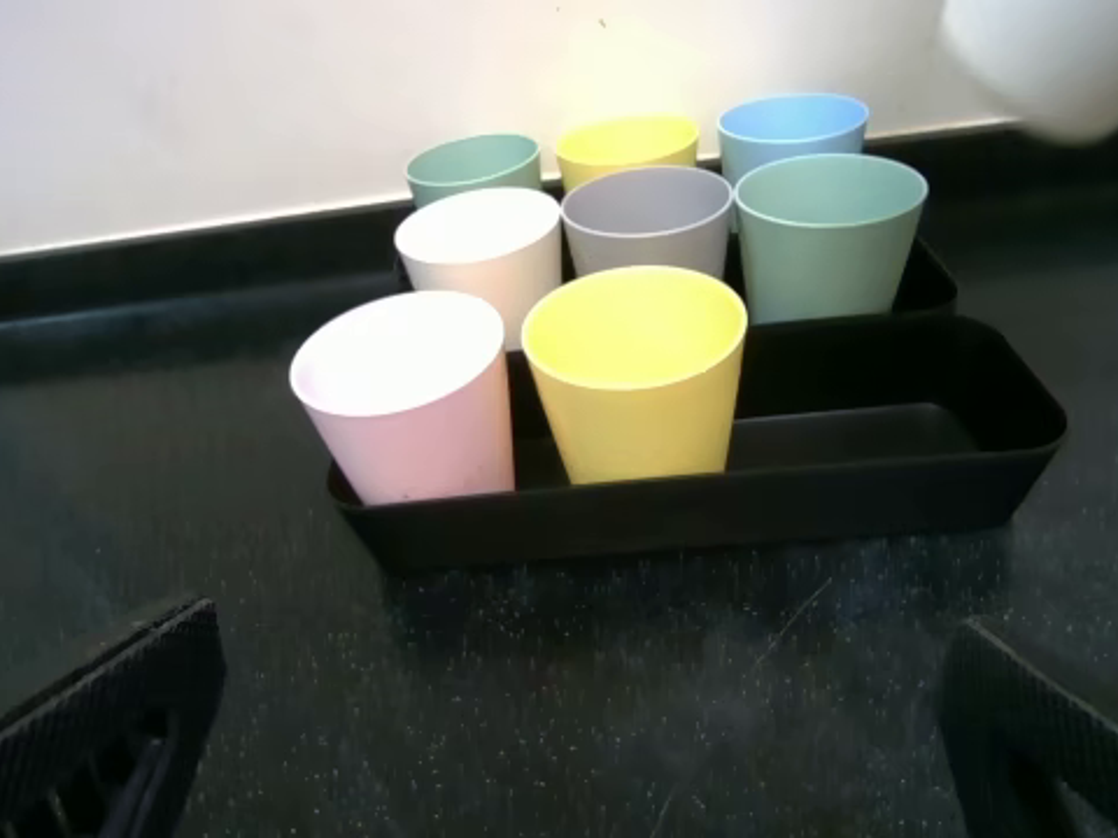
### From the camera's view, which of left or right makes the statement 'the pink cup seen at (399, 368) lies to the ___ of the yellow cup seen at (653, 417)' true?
Left

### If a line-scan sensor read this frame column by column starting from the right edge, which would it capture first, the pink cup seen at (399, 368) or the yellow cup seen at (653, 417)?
The yellow cup

